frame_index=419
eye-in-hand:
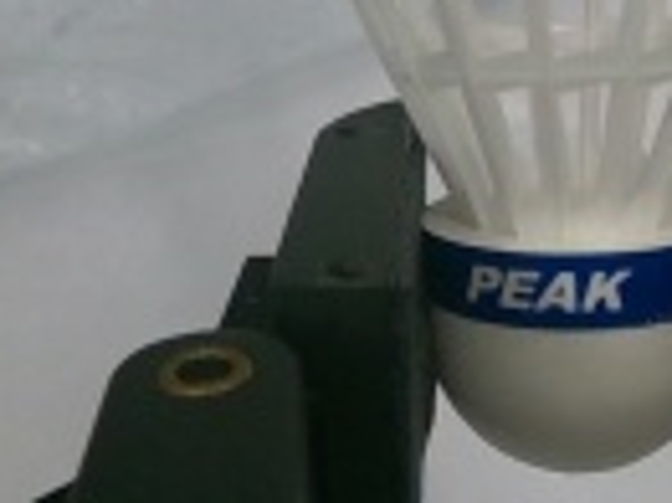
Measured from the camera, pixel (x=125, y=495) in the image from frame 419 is 6.6 cm away.
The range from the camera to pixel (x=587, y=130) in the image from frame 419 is 8.6 cm.
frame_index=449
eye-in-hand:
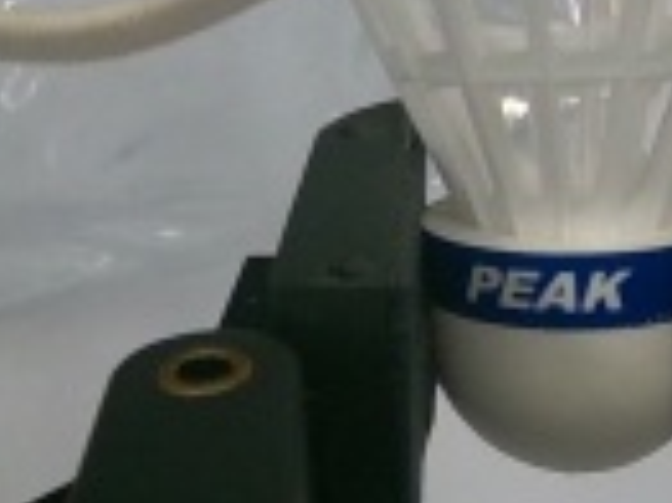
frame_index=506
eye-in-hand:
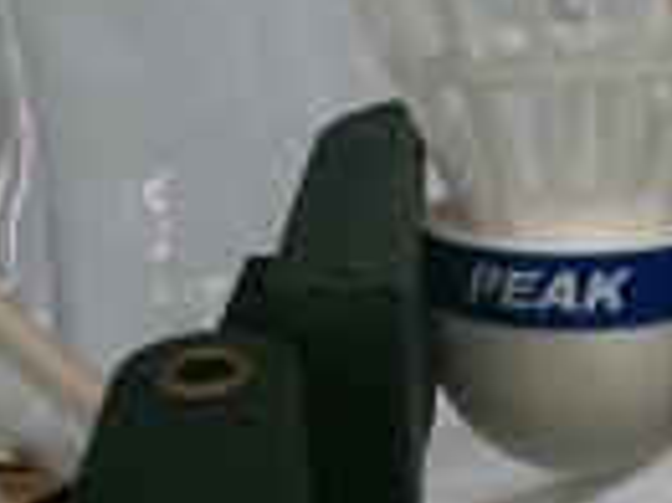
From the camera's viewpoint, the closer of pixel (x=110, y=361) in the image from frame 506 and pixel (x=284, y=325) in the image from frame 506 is pixel (x=284, y=325) in the image from frame 506.
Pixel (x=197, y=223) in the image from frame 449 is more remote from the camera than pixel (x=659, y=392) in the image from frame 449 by 24.8 cm.
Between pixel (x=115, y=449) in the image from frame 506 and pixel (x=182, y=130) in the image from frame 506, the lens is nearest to pixel (x=115, y=449) in the image from frame 506.
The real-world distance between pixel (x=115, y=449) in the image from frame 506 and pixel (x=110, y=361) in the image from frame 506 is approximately 28.0 cm.
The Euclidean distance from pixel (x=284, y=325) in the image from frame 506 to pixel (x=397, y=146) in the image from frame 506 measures 3.0 cm.
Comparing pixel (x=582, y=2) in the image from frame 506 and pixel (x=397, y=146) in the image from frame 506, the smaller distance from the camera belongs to pixel (x=582, y=2) in the image from frame 506.
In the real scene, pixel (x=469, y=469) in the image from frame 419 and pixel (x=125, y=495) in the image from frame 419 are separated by 22.1 cm, point to point.
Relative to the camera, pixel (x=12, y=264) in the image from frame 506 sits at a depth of 36.2 cm.
